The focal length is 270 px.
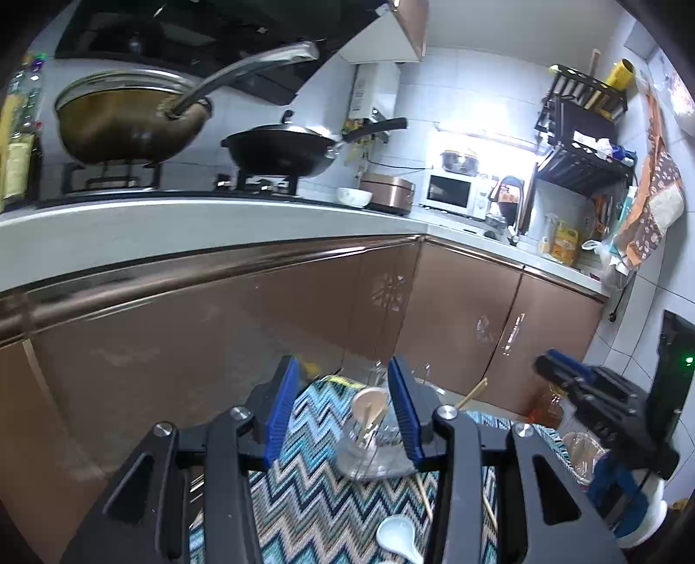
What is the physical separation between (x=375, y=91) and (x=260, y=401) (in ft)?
5.061

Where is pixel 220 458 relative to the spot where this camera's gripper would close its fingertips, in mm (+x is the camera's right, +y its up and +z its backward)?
(-34, -12, 72)

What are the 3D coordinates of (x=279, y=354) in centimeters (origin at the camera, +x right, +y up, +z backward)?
(-9.8, -9.6, -39.5)

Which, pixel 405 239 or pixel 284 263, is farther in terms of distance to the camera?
pixel 405 239

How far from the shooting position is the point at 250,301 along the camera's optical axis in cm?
30.4

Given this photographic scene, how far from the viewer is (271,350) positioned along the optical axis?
37.1 cm

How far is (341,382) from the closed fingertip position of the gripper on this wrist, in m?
0.419

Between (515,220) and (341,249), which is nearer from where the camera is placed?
(341,249)

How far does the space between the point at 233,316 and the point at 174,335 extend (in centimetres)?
7.8

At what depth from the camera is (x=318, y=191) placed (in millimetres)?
1268

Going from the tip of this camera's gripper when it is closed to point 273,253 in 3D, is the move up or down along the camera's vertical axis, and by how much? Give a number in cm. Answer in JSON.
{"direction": "up", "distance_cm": 8.2}

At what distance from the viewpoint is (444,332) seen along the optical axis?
111.0cm

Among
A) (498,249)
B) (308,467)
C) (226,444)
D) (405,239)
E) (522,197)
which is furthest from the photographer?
(522,197)

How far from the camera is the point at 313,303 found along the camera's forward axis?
440mm

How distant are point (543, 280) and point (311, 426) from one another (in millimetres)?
1002

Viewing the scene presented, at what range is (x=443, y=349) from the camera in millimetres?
1125

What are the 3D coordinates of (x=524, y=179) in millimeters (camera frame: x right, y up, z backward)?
(1090, 679, -1231)

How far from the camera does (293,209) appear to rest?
1.026ft

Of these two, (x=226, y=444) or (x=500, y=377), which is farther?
(x=500, y=377)

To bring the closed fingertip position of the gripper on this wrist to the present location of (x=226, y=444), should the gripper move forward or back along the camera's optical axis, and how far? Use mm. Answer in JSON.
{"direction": "back", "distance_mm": 66}

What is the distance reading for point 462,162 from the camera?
1345mm

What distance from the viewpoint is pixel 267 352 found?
364mm

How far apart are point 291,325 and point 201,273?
193 millimetres

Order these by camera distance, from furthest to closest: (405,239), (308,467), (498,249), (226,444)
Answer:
(498,249), (405,239), (308,467), (226,444)

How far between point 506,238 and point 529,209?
260mm

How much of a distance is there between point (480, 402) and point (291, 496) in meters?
1.111

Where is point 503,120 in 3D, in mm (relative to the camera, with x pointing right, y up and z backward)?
(990, 1066, -1178)
